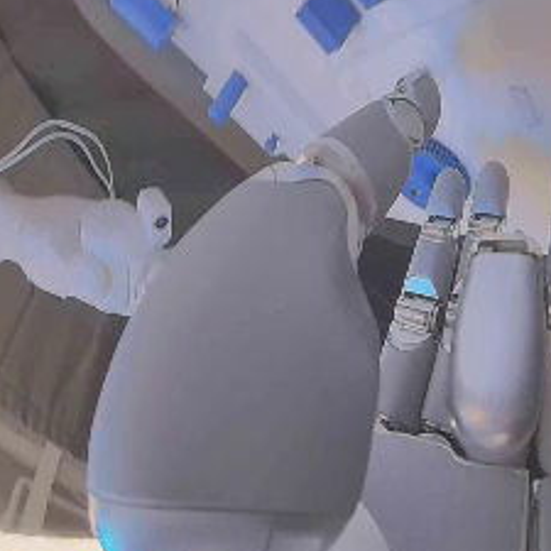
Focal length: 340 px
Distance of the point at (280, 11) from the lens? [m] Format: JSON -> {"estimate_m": 0.164}
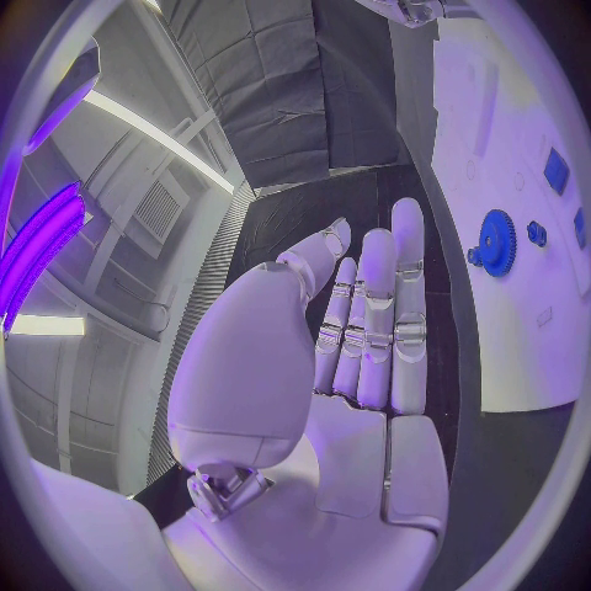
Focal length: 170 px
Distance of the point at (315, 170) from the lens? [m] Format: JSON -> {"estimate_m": 1.128}
